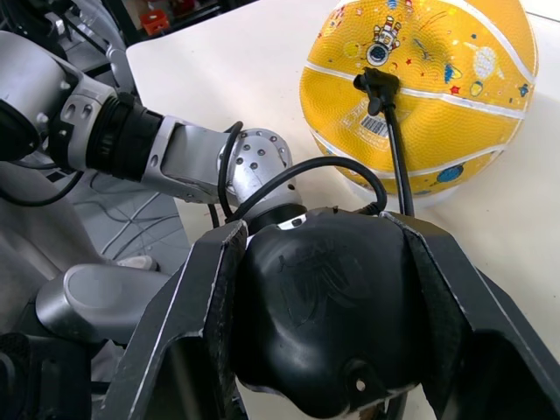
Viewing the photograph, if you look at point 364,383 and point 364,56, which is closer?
point 364,383

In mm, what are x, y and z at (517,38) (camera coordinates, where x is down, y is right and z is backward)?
(-100, 142, -204)

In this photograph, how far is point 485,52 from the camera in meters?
0.196

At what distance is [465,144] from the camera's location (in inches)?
8.58

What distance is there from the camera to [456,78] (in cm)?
19.9

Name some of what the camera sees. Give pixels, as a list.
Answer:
- needle (374, 87)

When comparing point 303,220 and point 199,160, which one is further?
point 199,160

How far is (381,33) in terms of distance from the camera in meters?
0.250

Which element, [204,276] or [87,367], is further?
[87,367]

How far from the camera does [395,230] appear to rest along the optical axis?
8.0 centimetres

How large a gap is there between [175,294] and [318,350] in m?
0.029

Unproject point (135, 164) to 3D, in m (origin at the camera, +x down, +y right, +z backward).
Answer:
(-0.031, -0.107, -0.250)

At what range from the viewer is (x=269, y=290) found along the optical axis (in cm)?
7.2

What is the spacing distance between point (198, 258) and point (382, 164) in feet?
0.664

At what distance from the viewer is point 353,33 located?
0.843 feet

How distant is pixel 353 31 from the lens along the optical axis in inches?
10.07

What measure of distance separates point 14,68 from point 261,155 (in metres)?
0.168

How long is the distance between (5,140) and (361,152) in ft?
0.804
